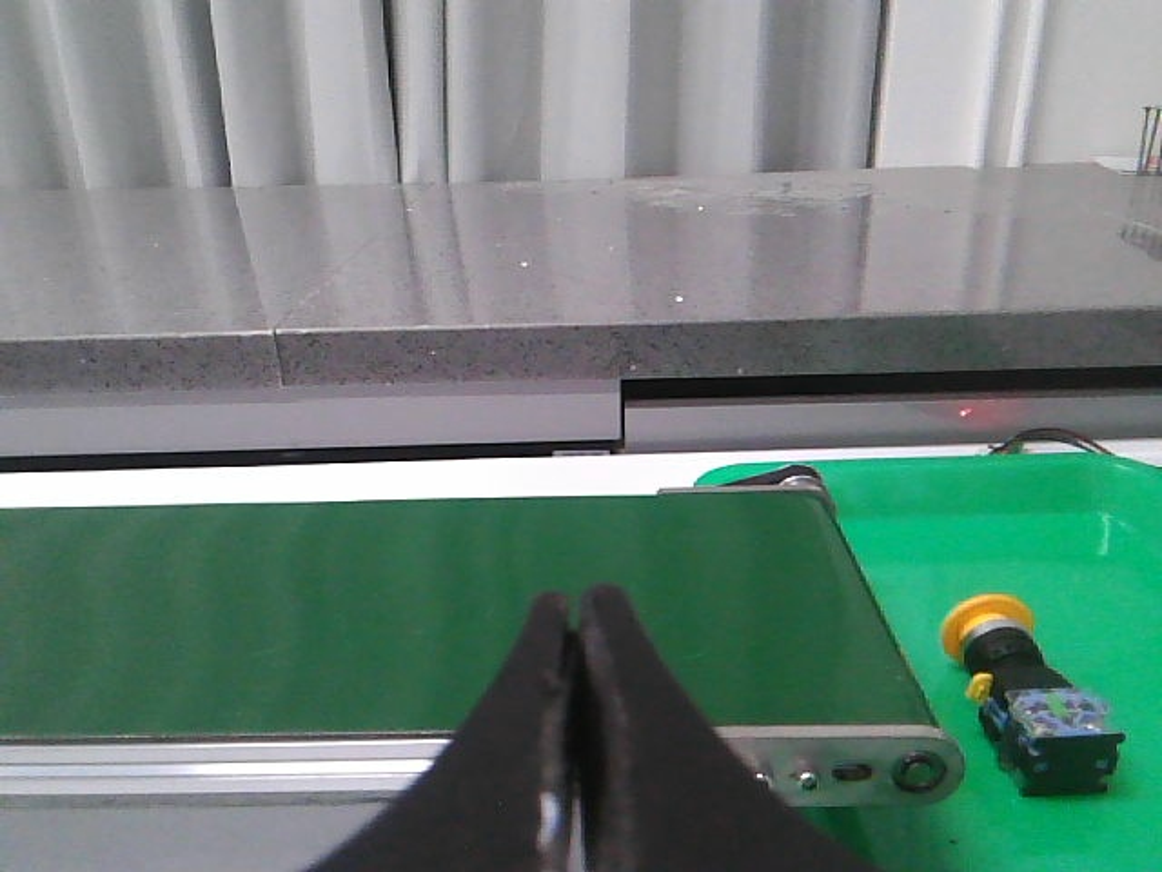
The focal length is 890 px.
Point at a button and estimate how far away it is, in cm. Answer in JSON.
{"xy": [1021, 682], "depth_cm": 34.6}
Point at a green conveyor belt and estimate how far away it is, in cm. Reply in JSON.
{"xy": [420, 602], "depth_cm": 33.8}
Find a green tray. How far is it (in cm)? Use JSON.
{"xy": [1072, 527], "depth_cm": 50.3}
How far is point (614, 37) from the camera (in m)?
1.048
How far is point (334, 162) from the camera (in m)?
1.114
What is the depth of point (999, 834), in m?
0.317
